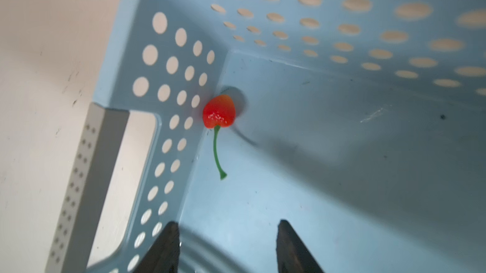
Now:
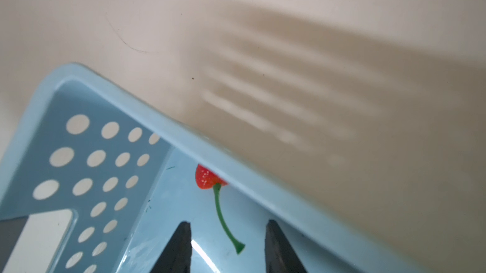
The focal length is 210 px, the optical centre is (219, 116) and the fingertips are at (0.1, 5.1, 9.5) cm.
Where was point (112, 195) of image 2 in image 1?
[183, 110]
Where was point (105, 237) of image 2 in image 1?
[178, 155]
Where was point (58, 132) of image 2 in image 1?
[147, 28]
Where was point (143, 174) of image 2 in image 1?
[202, 96]
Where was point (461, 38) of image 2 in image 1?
out of view
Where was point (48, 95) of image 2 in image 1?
out of view
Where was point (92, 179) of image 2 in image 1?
[170, 87]
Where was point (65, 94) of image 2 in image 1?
out of view
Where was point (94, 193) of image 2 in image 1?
[171, 103]
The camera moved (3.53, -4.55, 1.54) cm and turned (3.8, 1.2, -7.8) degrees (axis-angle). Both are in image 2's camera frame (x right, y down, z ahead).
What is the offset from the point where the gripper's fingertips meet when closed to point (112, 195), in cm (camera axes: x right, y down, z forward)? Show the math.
Same point in image 1: (183, 110)
Lens distortion: small
With the camera's turn undone = (183, 110) rotated by (-3.8, -1.2, 7.8) degrees = (179, 119)
Parallax in y = 119 - 195 = -76 px
Pixels from centre = 119 - 116 = 3 px
Depth = (focal length · move down - pixels from centre · move ahead) / parallax = (210 · (-4.55) - 3 · 1.54) / (-76) = (-955.5 - 4.62) / (-76) = -960.12 / (-76) = 12.6 cm
Right of the camera ≈ -6.4 cm
Down from the camera ≈ 4.4 cm
From the fingertips = (right, down, depth) - fingertips = (-6.4, 4.4, 12.6) - (0.1, 5.1, 9.5) = (-6.5, -0.7, 3.1) cm
Would the fingertips close on that exact spot? no
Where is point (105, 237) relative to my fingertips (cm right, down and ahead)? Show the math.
Same point in image 1: (178, 155)
Lens distortion: small
With the camera's turn undone = (178, 155) rotated by (-3.8, -1.2, 7.8) degrees = (167, 163)
Parallax in y = 163 - 237 = -74 px
Pixels from centre = 163 - 116 = 47 px
Depth = (focal length · move down - pixels from centre · move ahead) / parallax = (210 · (-4.55) - 47 · 1.54) / (-74) = (-955.5 - 72.38) / (-74) = -1027.88 / (-74) = 13.9 cm
Right of the camera ≈ -7.6 cm
Down from the camera ≈ 7.5 cm
From the fingertips = (right, down, depth) - fingertips = (-7.6, 7.5, 13.9) - (0.1, 5.1, 9.5) = (-7.7, 2.4, 4.4) cm
Would the fingertips close on that exact spot? no
